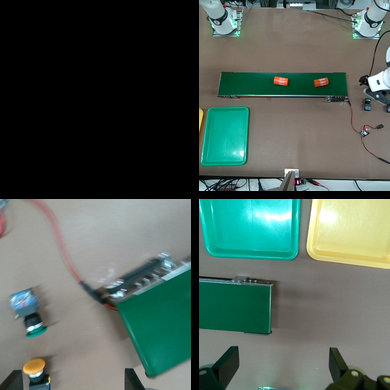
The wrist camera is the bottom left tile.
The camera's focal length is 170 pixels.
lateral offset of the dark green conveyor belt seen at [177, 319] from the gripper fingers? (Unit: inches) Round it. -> right: 6 in
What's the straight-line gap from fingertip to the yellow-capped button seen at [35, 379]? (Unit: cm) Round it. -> approximately 18 cm
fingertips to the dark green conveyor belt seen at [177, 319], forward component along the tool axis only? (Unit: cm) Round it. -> approximately 11 cm
